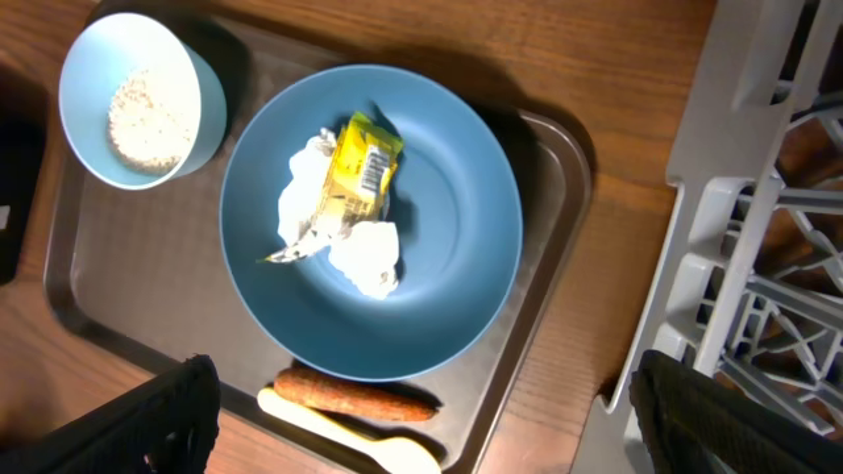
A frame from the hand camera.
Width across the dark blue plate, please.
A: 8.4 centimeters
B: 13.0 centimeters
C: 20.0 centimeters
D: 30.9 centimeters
C
